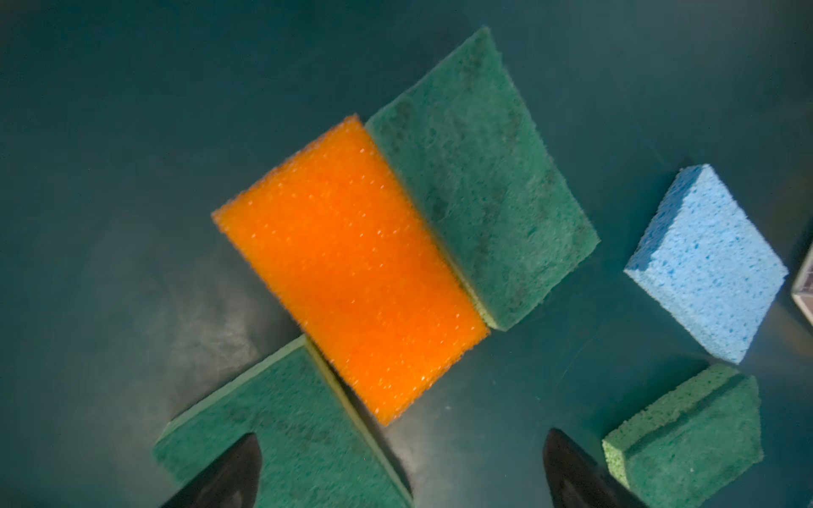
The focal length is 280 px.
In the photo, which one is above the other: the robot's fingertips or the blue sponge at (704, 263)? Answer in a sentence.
The blue sponge at (704, 263) appears above the robot's fingertips in the photo.
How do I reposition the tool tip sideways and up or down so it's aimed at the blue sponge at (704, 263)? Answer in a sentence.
In the wrist camera view, aligning the jaws with the blue sponge at (704, 263) takes a move of 7.5 in right and 0.4 in up.
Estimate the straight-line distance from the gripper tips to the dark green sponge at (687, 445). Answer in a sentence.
Measured at the fingertips, my distance to the dark green sponge at (687, 445) is 8.5 in.
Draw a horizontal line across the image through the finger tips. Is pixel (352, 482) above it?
No.
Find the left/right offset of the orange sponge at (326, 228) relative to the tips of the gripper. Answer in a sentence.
The horizontal offset in the image from the tool tip to the orange sponge at (326, 228) is 1.3 in left.
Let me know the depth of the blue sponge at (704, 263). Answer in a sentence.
In this image, the depth of the blue sponge at (704, 263) is roughly 7.1 in.
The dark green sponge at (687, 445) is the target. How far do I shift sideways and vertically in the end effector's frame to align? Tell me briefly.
Shift 7.4 in right and 3.7 in down.
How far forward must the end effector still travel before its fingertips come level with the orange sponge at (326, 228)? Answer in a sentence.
The along-axis distance from the fingertips to the orange sponge at (326, 228) works out to 2.1 in.
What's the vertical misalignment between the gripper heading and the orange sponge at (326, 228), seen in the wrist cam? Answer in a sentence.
In gripper coordinates, the vertical delta from the gripper's pointing axis to the orange sponge at (326, 228) is 1.9 in up.
